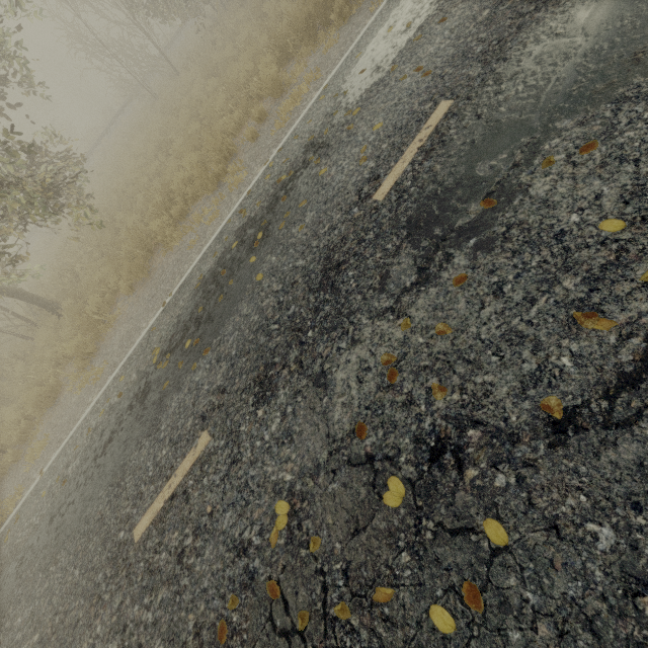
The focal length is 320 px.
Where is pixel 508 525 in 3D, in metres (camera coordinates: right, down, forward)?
(1.15, 1.26, 2.02)

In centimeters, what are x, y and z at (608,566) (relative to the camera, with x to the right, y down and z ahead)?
(152, 130, 174)

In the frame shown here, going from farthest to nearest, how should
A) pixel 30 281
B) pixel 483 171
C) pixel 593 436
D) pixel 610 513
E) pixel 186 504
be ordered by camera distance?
pixel 30 281, pixel 186 504, pixel 483 171, pixel 593 436, pixel 610 513

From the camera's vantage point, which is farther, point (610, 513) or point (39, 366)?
point (39, 366)

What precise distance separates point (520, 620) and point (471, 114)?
4.44m

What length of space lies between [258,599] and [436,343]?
260cm

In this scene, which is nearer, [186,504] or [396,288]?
[396,288]

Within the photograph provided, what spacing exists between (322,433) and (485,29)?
532 cm

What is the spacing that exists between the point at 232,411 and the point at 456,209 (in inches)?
129

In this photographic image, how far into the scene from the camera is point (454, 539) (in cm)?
214

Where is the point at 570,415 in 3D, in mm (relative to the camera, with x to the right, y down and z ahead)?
(1575, 586, 2070)

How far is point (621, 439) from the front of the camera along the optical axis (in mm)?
1901

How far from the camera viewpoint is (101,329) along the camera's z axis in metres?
8.17

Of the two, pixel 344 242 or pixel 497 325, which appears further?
pixel 344 242

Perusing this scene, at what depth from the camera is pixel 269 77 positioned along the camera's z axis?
7.84m

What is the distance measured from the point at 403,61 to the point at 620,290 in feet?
15.8

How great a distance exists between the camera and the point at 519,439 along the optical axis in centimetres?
216

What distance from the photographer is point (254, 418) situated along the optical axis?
356 cm

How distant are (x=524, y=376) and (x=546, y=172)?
185 cm

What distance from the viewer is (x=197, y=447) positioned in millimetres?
3895

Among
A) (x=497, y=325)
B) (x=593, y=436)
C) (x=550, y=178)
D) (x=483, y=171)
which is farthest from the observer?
(x=483, y=171)

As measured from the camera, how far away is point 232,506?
3232 millimetres

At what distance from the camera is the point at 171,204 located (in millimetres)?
9562
